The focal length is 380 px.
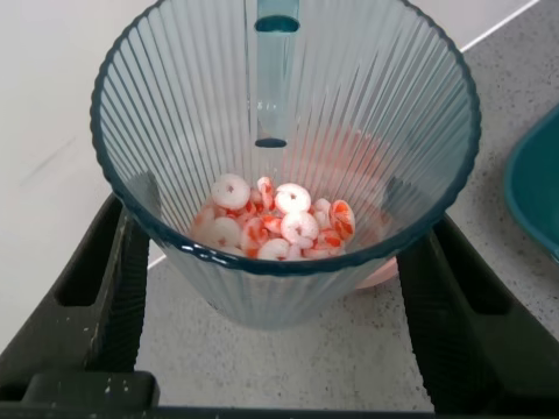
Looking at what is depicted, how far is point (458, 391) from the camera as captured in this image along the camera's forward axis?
8.3 centimetres

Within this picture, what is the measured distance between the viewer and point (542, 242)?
0.250 meters

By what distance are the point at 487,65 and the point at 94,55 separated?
16.17 inches

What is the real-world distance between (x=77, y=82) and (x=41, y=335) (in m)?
0.347

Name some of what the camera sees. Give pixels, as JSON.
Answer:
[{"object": "cup", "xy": [278, 291]}]

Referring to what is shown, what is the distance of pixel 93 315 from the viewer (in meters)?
0.071

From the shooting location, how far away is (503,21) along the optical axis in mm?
447

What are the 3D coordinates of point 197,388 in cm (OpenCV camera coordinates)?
(-9.4, 20.4, 42.0)

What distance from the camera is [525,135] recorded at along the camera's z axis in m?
0.283

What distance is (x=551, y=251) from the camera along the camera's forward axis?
0.246 m

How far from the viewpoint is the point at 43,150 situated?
37.9cm

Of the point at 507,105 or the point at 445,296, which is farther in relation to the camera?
the point at 507,105

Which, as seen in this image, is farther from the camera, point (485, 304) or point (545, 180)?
point (545, 180)

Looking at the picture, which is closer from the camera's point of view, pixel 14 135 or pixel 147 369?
pixel 14 135

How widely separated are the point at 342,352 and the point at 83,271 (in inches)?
12.67

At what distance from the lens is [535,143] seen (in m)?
0.285

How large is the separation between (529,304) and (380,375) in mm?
128

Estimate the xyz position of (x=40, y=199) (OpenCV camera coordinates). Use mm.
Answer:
(-287, -12, 421)
